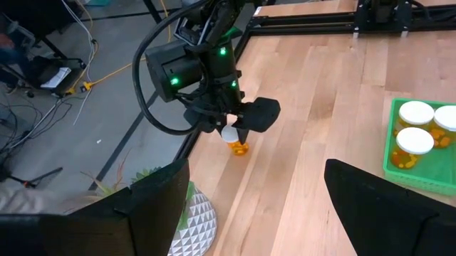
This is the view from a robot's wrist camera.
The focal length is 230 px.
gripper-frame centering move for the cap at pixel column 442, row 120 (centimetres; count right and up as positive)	32.0, -5.2
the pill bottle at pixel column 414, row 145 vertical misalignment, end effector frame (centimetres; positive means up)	-8.5
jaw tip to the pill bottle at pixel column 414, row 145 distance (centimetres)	36.0
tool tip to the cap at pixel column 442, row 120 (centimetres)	40.5
